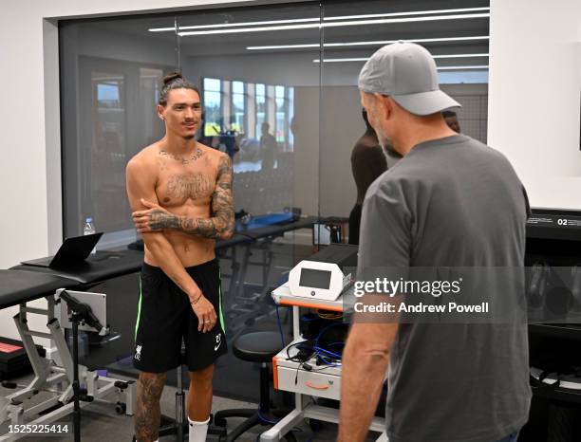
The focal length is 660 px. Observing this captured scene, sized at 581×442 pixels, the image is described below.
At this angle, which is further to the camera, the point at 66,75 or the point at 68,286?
the point at 66,75

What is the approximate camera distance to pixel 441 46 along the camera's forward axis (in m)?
3.16

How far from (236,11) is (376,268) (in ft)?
9.08

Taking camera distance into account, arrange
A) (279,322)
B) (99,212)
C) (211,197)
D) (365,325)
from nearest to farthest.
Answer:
(365,325), (211,197), (279,322), (99,212)

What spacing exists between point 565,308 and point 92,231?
2748 mm

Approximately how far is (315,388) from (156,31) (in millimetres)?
2334

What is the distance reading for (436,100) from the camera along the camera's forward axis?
1.33 metres

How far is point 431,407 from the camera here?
1337mm

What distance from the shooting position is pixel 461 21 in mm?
3135

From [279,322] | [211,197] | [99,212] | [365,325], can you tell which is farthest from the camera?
[99,212]

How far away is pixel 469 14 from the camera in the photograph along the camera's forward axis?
3123 mm

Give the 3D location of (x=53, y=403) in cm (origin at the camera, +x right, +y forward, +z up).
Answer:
(-123, 341, -95)

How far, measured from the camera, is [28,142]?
4.29m

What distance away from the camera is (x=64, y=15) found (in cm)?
409

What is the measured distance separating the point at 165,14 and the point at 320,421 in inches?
97.5

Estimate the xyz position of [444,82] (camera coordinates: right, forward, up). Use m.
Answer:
(0.74, 3.14, 0.66)

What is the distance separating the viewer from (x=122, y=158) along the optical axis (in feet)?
13.5

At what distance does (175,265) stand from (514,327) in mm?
1610

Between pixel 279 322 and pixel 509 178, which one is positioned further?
pixel 279 322

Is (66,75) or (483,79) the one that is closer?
(483,79)

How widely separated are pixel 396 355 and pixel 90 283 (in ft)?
6.47

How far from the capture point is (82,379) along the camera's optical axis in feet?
11.8

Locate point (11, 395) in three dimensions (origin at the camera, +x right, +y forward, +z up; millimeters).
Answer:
(-1373, 3248, -863)
